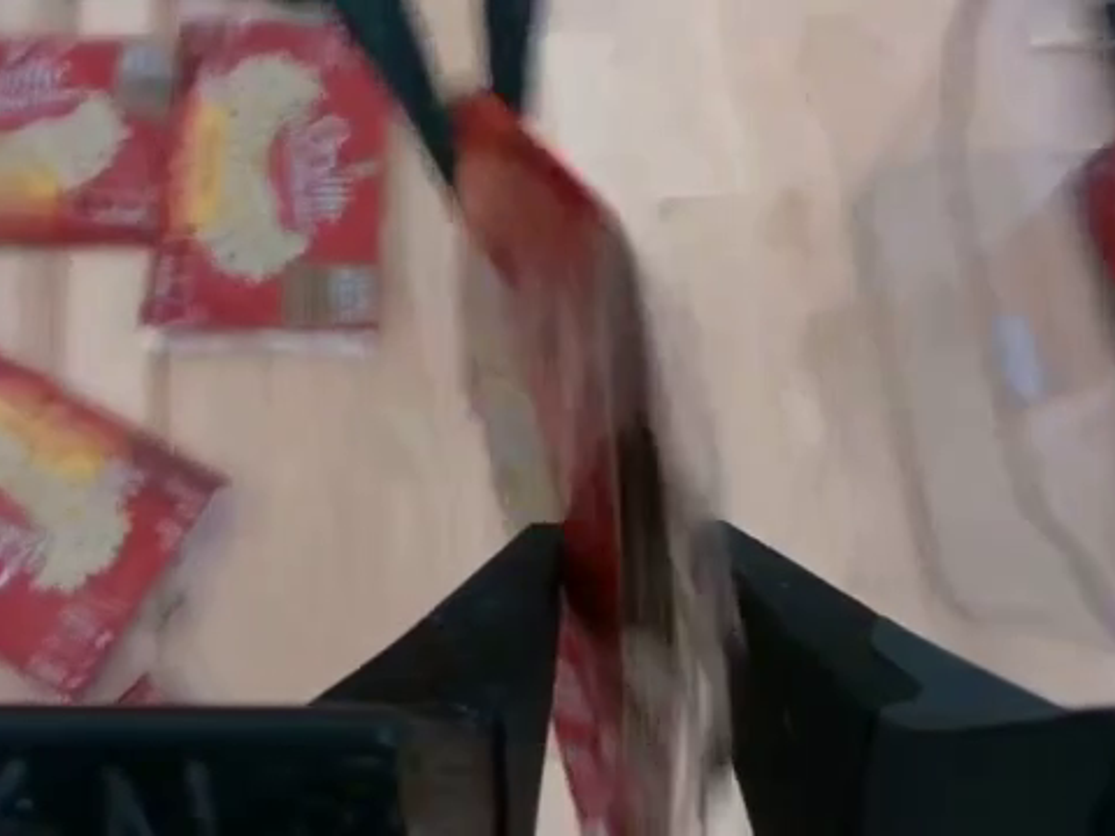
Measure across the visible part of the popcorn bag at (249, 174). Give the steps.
Physical span ≈ 9.5 cm
Endpoints: (171, 172), (382, 180)
Span in pixels = √((382 − 171)² + (180 − 172)²) = 211 px
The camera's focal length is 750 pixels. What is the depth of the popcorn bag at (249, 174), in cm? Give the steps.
Distance = focal length × physical span / span in pixels = 750 × 9.5 / 211 = 33.8 cm
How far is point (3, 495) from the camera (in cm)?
30.9
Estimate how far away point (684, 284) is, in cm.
35.9
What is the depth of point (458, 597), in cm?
7.9
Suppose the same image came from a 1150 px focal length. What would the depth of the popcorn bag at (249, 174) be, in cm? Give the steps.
Distance = focal length × physical span / span in pixels = 1150 × 9.5 / 211 = 51.8 cm
